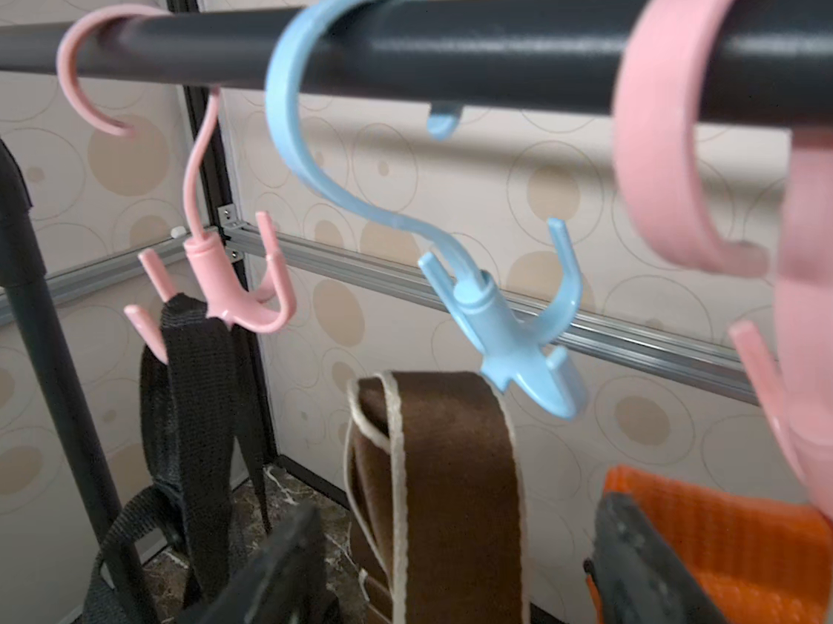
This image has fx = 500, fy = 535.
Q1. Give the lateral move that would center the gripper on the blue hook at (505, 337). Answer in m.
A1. Right by 0.012 m.

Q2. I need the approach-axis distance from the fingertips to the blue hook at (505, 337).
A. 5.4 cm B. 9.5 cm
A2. A

